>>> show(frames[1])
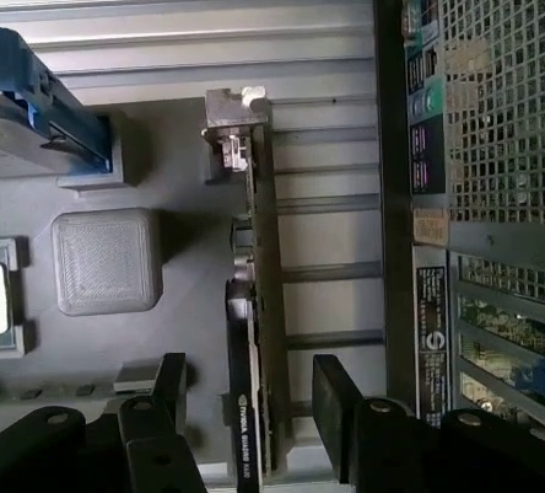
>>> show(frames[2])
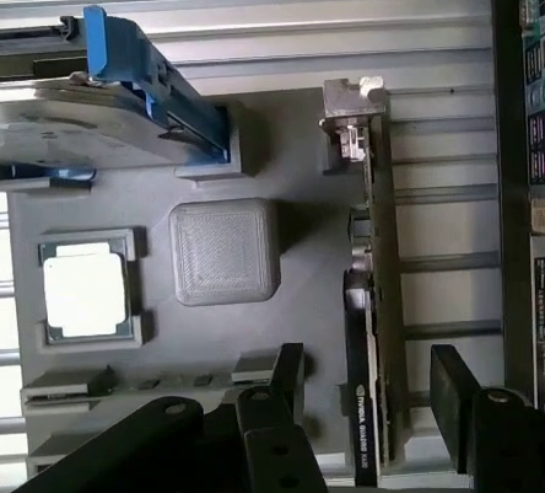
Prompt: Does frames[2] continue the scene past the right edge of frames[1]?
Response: no

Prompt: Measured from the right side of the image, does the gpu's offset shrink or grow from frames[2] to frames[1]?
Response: grow

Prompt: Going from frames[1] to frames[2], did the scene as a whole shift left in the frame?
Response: no

